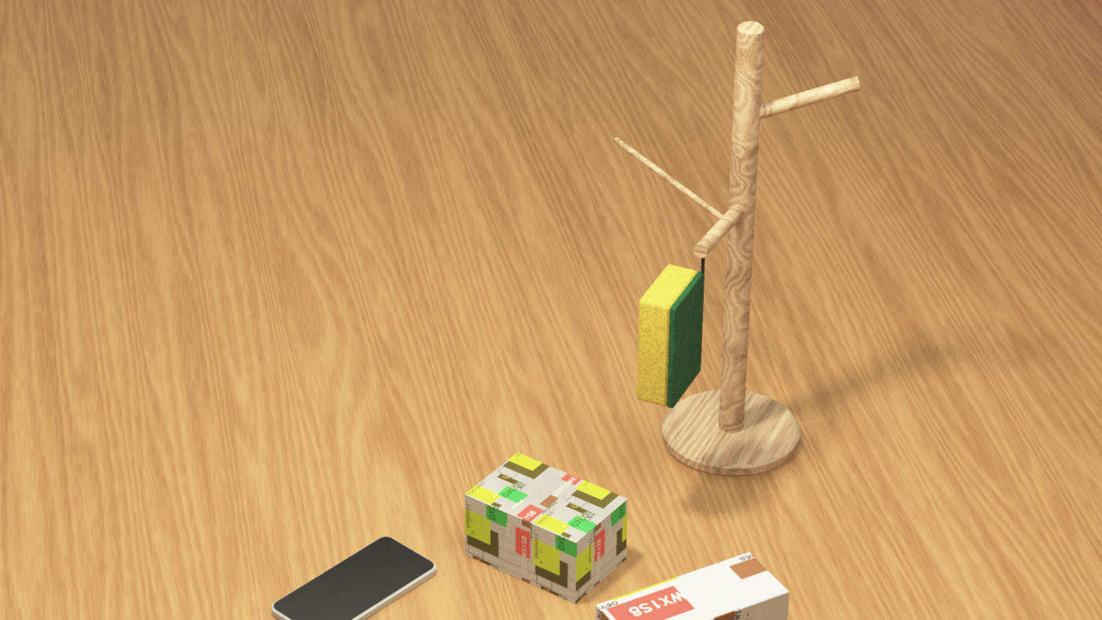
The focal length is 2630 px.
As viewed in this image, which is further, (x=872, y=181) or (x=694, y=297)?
(x=872, y=181)

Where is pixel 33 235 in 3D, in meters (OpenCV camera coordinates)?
(-0.571, -0.082, 2.897)

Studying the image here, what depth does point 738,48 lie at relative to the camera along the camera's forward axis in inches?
92.13

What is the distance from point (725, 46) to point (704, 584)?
3.990 feet

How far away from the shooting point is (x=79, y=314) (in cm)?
276.0

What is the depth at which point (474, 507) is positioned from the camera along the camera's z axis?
93.45 inches

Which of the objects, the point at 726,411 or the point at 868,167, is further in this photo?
the point at 868,167

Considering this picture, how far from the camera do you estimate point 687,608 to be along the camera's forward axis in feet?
7.215

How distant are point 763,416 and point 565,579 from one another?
1.099ft

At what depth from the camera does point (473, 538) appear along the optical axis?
2.394m

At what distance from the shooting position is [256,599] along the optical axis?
2355 millimetres

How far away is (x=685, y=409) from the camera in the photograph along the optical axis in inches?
101.93

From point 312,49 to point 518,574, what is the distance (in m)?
1.104

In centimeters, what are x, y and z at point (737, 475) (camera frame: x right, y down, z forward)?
(17.9, 15.9, 251.5)

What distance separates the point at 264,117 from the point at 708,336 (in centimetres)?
69.7

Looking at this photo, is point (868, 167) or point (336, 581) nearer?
point (336, 581)

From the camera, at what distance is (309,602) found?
233.8 cm
